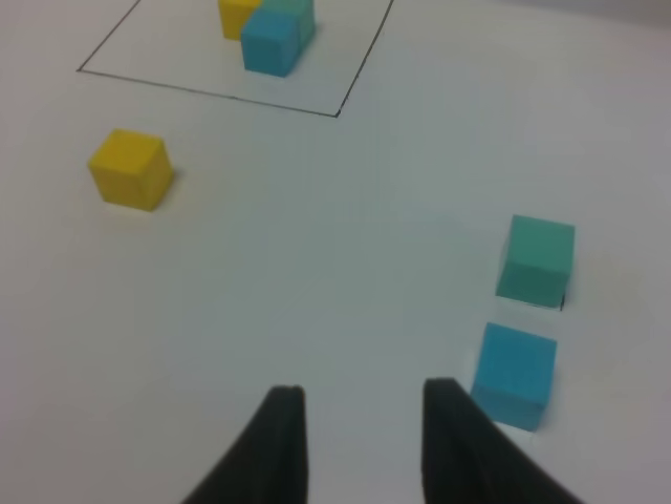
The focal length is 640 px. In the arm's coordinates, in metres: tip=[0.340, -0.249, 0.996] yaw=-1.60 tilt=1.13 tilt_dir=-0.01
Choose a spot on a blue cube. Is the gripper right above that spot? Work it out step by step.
Blue cube: at (513, 374)
Going straight down, the gripper lands: below the image
Offset right in the image ≈ 0.090 m
Offset up in the image ≈ 0.119 m
Image right, in the arm's axes = (cos(yaw), sin(yaw)) = (cos(-1.60), sin(-1.60)) = (-0.029, -1.000)
Image up, in the arm's axes = (-sin(yaw), cos(yaw)) = (1.000, -0.029)
Move = offset right × image right + offset up × image up = 0.090 × (-0.029, -1.000) + 0.119 × (1.000, -0.029) = (0.116, -0.093) m
Goal = tip + move = (0.340, -0.249) + (0.116, -0.093) = (0.456, -0.342) m
Distance to move = √(0.116² + (-0.093)²) = 0.149 m
Lined up (within 0.02 m)? 0.149 ≥ 0.02, so no
